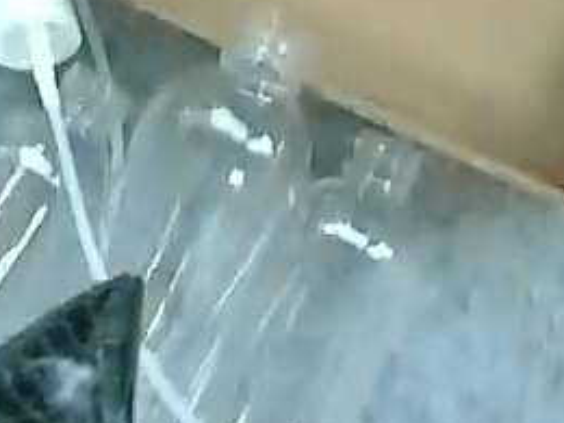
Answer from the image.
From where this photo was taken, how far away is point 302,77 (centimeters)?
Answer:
22.6 centimeters
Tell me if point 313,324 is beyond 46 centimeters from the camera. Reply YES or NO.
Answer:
NO
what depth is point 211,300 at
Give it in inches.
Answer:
10.8 inches
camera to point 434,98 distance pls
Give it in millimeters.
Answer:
267 millimeters
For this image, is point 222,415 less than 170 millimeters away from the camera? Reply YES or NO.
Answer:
NO
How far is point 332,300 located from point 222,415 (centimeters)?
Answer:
4.5 centimeters
